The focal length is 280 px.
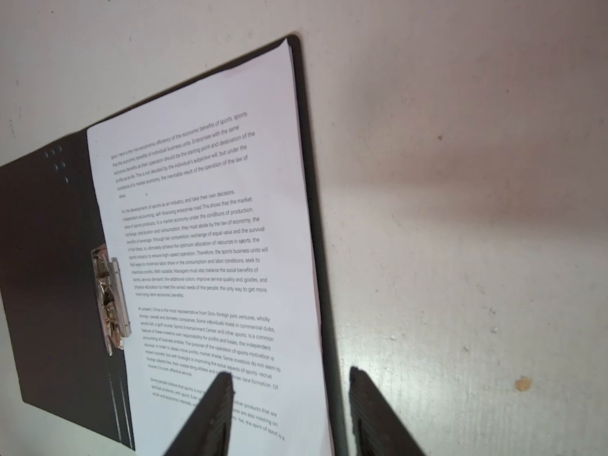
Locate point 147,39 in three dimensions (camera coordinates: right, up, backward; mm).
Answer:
(-122, 137, -209)

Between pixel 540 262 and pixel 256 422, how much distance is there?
20.5 cm

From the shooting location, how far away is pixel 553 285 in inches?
5.20

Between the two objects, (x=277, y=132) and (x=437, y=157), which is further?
(x=277, y=132)

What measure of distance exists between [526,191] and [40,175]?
424mm

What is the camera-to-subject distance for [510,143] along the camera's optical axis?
5.20 inches

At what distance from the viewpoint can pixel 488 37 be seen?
0.13 meters

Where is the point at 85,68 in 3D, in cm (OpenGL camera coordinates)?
(-19.9, 13.6, -24.1)

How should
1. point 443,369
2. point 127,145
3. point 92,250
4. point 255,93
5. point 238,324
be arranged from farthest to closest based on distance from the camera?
point 92,250 > point 127,145 > point 238,324 > point 255,93 > point 443,369

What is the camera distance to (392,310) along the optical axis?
161mm

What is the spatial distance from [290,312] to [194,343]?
0.312 ft

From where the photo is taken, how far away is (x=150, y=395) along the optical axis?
252 millimetres

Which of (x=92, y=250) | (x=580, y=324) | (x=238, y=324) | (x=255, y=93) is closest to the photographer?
(x=580, y=324)

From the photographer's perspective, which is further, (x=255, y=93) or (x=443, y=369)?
(x=255, y=93)

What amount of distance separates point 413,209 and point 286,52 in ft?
0.37

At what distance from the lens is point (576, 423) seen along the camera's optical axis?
135 millimetres

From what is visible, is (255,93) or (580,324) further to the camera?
(255,93)

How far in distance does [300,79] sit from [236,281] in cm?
13.4

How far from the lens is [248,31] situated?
0.575ft

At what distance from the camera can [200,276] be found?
21.2 centimetres

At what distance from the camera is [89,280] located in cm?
27.3

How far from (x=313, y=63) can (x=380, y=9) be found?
1.62 inches

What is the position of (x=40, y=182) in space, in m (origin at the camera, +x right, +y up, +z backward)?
(-0.293, 0.047, -0.290)
